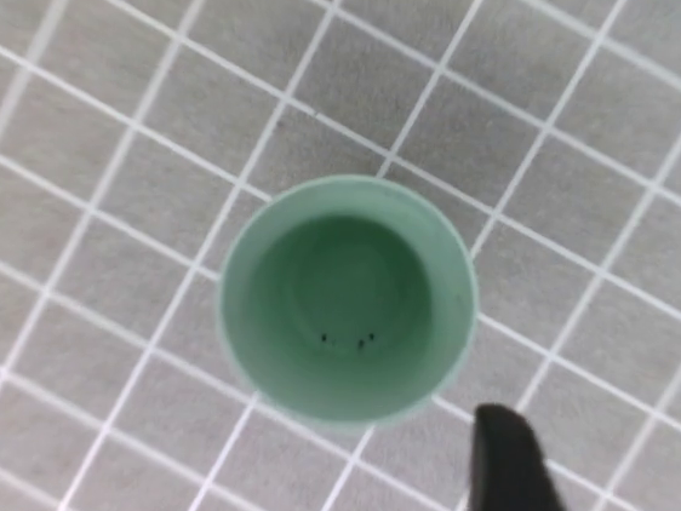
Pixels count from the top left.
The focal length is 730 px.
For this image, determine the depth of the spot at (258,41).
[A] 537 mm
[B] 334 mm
[B]

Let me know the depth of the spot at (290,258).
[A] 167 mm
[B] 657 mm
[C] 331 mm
[C]

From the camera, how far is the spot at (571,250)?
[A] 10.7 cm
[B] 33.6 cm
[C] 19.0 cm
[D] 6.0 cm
[B]

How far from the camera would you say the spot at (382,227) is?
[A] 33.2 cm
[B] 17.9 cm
[A]

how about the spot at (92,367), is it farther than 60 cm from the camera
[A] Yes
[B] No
[B]

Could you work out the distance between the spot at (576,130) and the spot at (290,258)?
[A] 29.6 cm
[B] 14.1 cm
[B]

